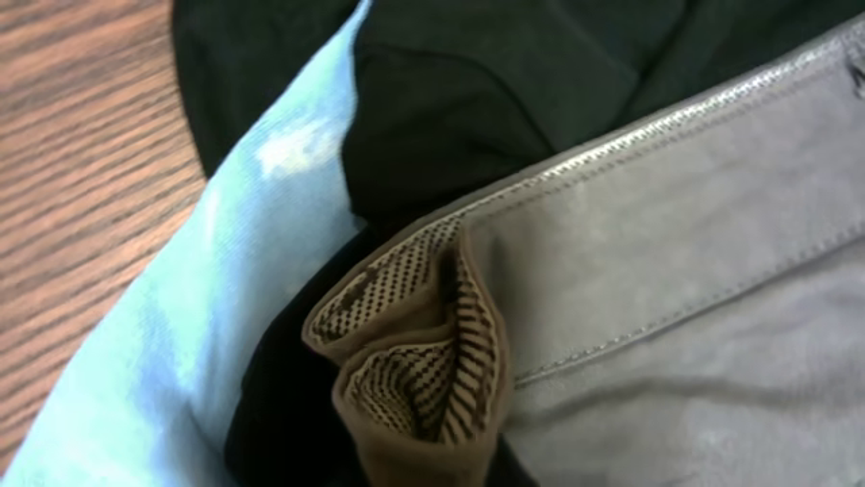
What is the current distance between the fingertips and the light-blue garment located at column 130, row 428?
0.062 metres.

